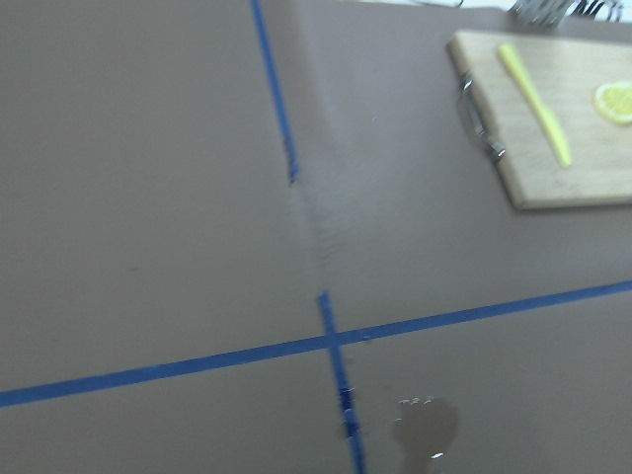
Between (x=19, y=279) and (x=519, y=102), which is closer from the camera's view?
(x=19, y=279)

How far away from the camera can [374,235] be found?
1.355 feet

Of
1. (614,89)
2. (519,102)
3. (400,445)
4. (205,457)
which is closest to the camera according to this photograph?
(205,457)

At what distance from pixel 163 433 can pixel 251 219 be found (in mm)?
175

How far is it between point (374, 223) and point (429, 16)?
310mm

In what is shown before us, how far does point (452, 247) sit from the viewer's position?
1.404ft

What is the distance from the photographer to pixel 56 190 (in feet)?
1.186

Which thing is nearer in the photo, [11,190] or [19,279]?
[19,279]

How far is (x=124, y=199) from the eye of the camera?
372 millimetres

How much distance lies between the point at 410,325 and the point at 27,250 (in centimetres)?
30.2

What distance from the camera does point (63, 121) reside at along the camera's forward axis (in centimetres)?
38.9

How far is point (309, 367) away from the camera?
349 mm

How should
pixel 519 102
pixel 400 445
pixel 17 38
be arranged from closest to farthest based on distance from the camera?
pixel 400 445 < pixel 17 38 < pixel 519 102

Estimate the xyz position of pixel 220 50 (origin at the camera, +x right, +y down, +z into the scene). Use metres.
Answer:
(-0.097, -0.190, 0.463)

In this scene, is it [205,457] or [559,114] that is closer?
[205,457]

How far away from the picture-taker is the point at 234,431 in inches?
12.53

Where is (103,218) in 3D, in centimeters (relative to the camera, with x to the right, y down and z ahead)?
(-16.8, -1.6, 36.1)

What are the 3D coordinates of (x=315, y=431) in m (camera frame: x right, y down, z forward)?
(-0.001, 0.138, 0.331)

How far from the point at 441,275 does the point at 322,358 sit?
0.136 metres

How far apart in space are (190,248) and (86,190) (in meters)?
0.095

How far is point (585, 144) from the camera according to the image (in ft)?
1.660

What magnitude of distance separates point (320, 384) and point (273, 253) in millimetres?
111

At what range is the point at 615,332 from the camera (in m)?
0.430
